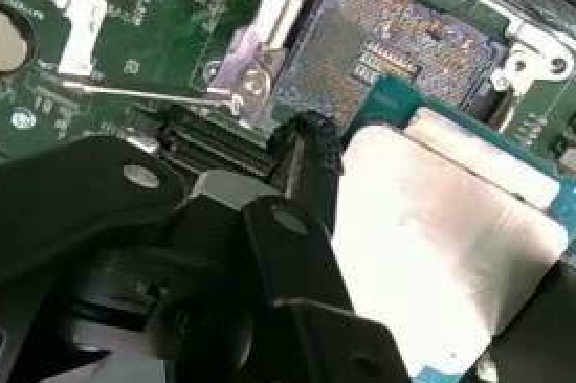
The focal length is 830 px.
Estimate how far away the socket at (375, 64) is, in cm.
26.4
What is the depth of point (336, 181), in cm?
13.3
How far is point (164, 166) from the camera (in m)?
0.112
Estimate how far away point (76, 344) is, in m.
0.103
